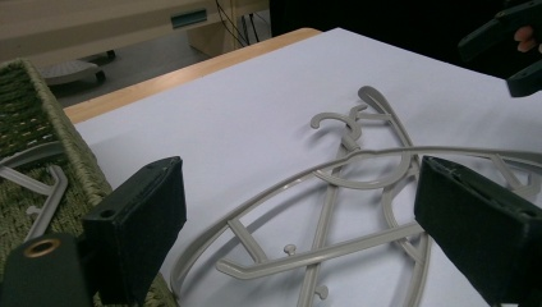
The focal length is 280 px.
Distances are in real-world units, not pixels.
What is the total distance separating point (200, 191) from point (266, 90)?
22.9 centimetres

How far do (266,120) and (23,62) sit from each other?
10.72 inches

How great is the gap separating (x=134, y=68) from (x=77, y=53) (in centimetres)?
63.3

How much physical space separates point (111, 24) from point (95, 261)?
4.929 ft

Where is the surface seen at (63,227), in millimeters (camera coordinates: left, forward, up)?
(197, 260, -69)

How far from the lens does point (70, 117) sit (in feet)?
1.38

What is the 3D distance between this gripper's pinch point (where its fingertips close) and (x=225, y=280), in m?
0.16

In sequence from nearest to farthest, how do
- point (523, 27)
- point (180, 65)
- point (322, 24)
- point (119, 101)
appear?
point (523, 27) → point (119, 101) → point (322, 24) → point (180, 65)

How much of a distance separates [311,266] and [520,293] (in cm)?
17.8

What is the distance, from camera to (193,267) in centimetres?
24.0

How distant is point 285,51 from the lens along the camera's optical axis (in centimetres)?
57.8

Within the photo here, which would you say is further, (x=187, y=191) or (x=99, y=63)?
(x=99, y=63)

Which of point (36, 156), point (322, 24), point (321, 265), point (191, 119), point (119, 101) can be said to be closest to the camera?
point (321, 265)

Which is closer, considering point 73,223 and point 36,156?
point 73,223

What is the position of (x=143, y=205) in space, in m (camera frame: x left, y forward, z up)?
(0.032, 0.070, -0.013)

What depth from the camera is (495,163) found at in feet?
1.06

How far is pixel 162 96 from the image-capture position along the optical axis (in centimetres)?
44.7

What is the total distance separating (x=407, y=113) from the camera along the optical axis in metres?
0.42

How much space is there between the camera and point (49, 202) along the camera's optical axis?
0.879ft

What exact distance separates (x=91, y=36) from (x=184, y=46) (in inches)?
36.83

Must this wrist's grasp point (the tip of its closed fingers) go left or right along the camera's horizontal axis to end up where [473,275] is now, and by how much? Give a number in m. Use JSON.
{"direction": "right", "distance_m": 0.043}

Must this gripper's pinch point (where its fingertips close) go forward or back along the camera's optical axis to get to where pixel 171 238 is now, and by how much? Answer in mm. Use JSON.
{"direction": "back", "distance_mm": 27}

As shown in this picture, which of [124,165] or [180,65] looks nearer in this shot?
[124,165]

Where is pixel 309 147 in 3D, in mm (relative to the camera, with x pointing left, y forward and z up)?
(-50, 358, 7)

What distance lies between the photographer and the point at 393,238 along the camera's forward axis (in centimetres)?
24.3

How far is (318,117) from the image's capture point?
36.6cm

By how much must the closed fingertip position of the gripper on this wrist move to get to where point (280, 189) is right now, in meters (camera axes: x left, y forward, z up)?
(0.000, 0.169, -0.029)
